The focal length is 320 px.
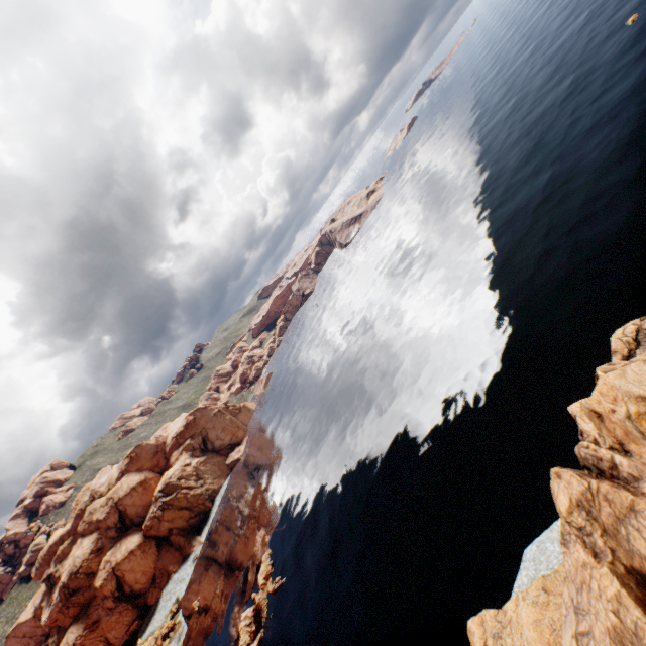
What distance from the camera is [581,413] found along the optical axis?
14539 mm

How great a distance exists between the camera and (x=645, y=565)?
1007 centimetres

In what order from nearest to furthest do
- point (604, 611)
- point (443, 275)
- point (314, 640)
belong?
1. point (604, 611)
2. point (314, 640)
3. point (443, 275)

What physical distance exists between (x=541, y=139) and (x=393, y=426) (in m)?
55.5

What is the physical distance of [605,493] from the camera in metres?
12.1

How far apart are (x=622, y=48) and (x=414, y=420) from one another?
67113 millimetres

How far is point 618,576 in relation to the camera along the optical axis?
1057 centimetres

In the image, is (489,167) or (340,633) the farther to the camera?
(489,167)

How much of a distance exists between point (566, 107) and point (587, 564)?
233 feet

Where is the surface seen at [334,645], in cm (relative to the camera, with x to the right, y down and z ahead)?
(119, 3304, 3309)

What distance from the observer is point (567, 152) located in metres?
47.7

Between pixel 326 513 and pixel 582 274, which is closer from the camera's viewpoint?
pixel 582 274

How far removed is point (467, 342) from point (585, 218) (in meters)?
19.3

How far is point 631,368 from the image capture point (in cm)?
1161

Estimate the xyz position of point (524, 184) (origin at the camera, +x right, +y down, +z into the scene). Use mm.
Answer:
(32925, -22693, 52812)

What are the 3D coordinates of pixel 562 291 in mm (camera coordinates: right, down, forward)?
(25536, -3387, 34406)

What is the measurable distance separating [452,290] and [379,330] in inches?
750

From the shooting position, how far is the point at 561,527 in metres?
15.4

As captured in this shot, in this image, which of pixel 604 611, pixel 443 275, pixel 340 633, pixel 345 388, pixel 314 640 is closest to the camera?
pixel 604 611

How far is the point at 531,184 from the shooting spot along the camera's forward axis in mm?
51062

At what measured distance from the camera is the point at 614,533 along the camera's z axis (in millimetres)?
11508

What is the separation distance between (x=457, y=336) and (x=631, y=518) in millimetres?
35410
